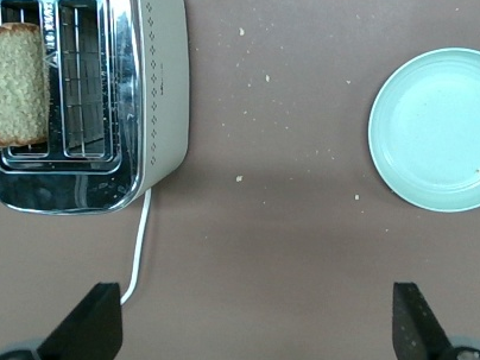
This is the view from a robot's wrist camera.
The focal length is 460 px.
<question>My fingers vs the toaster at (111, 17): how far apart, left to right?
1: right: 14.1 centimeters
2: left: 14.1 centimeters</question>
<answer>2: left: 14.1 centimeters</answer>
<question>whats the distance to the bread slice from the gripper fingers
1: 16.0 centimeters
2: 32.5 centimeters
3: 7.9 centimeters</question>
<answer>2: 32.5 centimeters</answer>
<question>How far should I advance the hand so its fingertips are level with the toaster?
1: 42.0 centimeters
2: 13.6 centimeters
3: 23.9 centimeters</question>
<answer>3: 23.9 centimeters</answer>
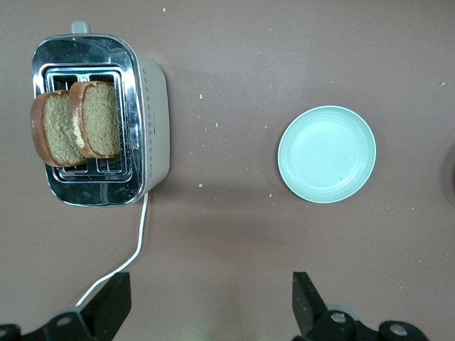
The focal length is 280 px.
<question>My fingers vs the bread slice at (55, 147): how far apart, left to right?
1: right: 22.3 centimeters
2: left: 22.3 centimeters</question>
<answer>2: left: 22.3 centimeters</answer>
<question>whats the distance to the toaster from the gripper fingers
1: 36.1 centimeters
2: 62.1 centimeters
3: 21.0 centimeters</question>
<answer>1: 36.1 centimeters</answer>
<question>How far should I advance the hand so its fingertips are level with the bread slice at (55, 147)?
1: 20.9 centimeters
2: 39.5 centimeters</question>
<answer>1: 20.9 centimeters</answer>
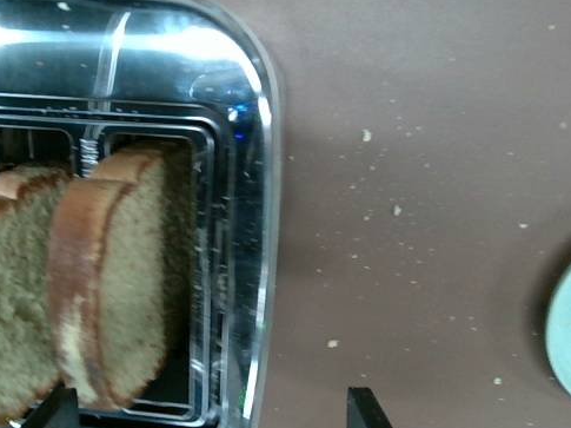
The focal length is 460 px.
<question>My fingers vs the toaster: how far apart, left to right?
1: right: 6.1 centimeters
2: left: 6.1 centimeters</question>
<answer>2: left: 6.1 centimeters</answer>
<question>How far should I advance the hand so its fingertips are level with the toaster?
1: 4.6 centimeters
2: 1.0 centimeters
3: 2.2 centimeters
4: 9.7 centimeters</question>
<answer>3: 2.2 centimeters</answer>
